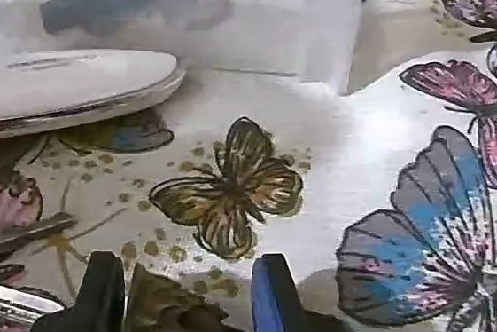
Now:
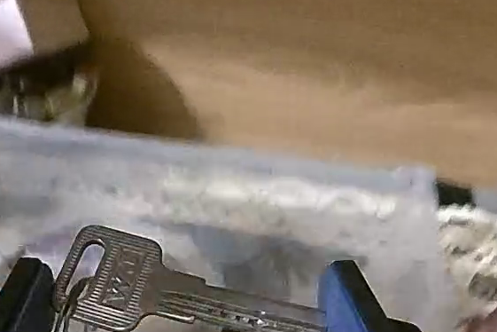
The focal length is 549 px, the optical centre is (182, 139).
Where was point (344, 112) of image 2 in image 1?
out of view
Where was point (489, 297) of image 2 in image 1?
out of view
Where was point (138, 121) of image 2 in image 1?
out of view
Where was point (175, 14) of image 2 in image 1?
out of view
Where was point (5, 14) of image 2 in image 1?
out of view
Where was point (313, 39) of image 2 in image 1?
out of view
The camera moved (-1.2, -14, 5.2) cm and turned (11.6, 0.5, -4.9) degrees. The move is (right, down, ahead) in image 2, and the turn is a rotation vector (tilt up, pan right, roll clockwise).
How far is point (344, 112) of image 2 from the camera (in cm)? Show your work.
In image 1: out of view, so can't triangulate
Depth by eye: about 33.2 cm
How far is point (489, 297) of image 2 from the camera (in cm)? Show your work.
In image 1: out of view, so can't triangulate
Depth by eye: about 23.5 cm
